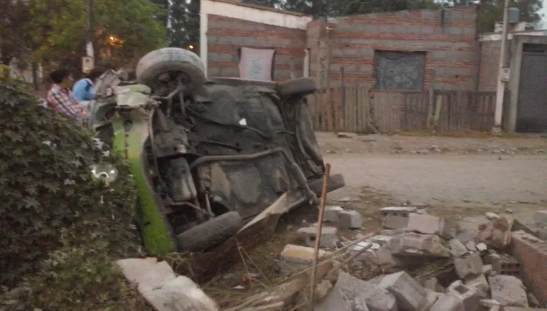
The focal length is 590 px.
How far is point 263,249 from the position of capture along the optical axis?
5.17 meters

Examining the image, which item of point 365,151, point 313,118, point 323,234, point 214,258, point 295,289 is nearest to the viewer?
point 295,289

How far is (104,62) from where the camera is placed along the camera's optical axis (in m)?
16.6

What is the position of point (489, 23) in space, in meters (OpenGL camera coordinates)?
(10.44, 6.36, -28.72)

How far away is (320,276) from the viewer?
146 inches

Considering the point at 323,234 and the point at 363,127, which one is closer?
the point at 323,234

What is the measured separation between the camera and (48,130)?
340cm

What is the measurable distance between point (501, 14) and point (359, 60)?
46.7 feet

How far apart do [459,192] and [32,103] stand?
6.24 m

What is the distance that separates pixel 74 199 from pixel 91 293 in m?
0.61

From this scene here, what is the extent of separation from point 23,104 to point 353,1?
24105 mm

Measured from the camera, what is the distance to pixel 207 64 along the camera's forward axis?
1709 centimetres

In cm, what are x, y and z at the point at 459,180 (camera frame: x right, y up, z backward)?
(285, -39, -909)

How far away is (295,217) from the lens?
6.25 m

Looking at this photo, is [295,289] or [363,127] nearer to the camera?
[295,289]

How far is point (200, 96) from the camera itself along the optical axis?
5309 millimetres

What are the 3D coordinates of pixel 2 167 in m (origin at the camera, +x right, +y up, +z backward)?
(-1.47, -0.07, -3.22)

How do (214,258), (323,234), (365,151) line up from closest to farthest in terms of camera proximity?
(214,258)
(323,234)
(365,151)

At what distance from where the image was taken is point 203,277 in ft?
13.8

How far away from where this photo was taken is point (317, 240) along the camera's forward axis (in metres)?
3.29

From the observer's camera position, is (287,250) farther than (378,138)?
No

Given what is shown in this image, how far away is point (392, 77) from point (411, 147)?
15.9 ft

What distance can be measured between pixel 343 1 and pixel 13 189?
95.5 ft
